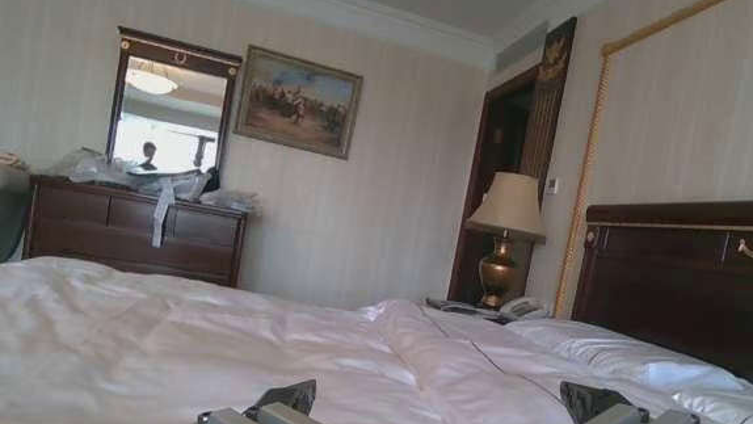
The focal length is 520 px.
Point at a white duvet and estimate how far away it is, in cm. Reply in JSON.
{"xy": [114, 357], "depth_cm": 85.1}
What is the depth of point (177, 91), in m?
3.396
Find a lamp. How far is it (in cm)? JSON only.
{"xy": [508, 210], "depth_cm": 261.4}
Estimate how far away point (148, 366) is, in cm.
84.1
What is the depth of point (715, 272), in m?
1.676
